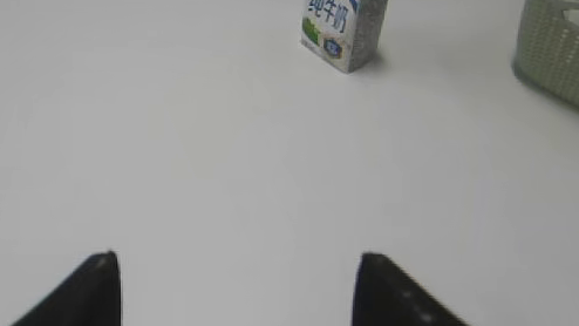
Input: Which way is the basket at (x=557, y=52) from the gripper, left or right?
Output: Right
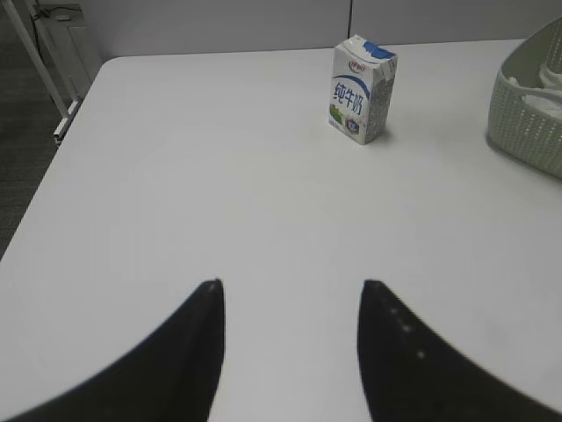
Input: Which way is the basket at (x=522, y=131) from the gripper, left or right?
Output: Right
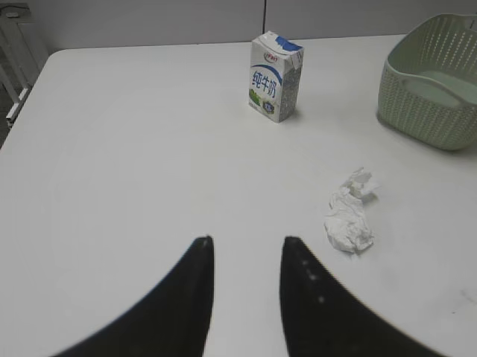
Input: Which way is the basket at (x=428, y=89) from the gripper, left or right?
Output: Right
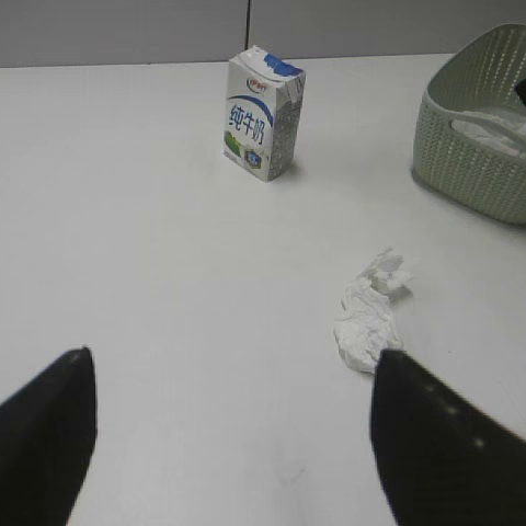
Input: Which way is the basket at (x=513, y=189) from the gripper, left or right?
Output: Right
